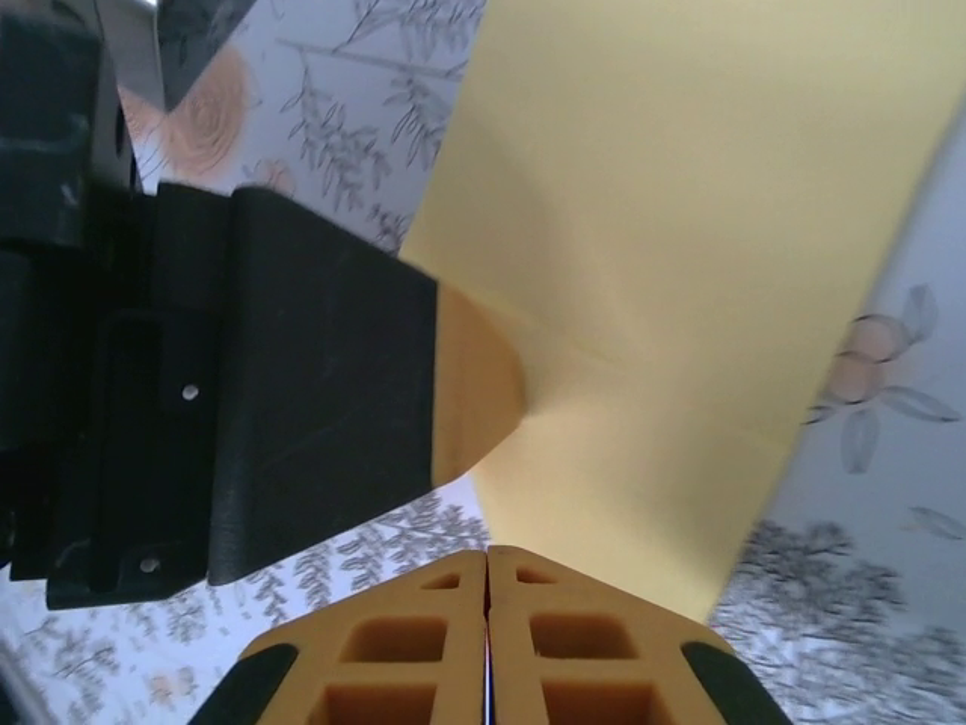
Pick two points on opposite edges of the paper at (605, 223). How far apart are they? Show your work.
Real span ≈ 9.6 cm
Opposite edges: (439, 160), (849, 317)
Span in the image = √((849 − 439)² + (317 − 160)²) = 439 px
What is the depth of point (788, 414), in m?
0.109
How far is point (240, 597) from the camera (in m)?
0.188
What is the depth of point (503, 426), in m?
0.124
